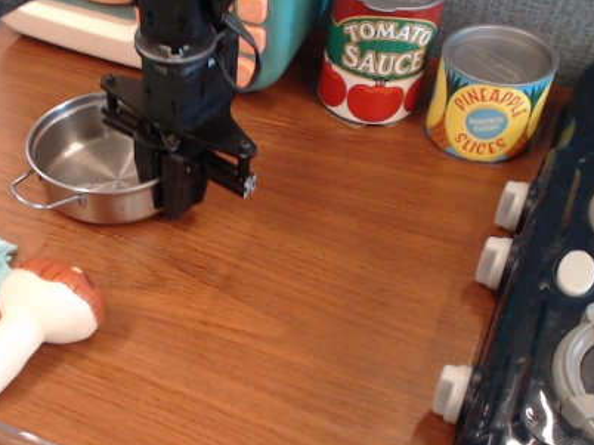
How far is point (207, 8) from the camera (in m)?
0.424
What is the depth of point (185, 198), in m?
0.490
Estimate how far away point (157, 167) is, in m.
0.497
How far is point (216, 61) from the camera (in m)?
0.454
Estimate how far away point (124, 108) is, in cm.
50.3
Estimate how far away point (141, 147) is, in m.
0.486
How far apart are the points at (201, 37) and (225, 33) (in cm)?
1.9
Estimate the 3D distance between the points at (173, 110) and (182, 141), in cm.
3.1
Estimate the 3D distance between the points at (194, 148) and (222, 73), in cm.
4.1
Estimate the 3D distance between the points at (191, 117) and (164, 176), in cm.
5.5
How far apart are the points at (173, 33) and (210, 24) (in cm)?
2.5
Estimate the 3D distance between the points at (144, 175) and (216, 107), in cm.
5.7
